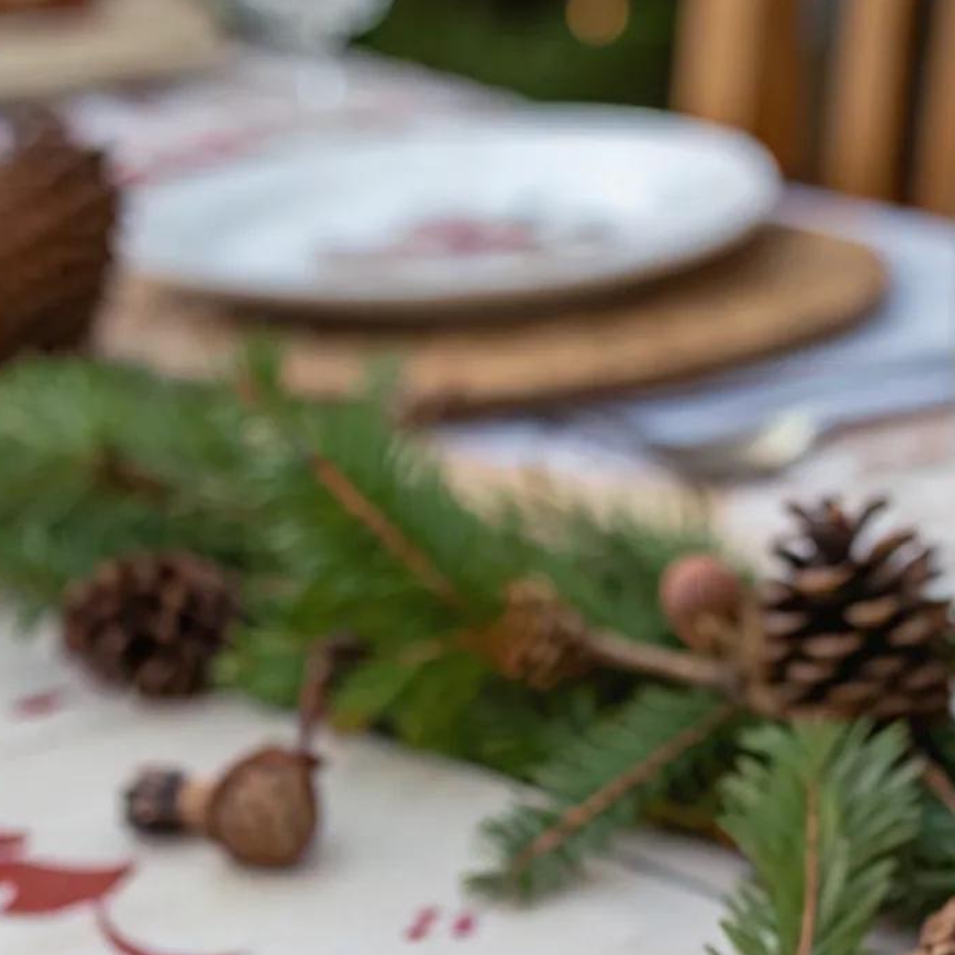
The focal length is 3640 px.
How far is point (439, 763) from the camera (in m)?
0.996
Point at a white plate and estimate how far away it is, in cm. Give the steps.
Pixel: (456, 213)
Edges: (125, 247), (775, 182)
Span in pixels = √((775 - 125)² + (247 - 182)²) = 653 px
True span ≈ 24.6 cm
Depth = focal length · true span / span in pixels = 3640 · 24.6 / 653 = 137.1 cm
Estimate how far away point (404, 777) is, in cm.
99.0
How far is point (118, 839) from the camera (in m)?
0.965
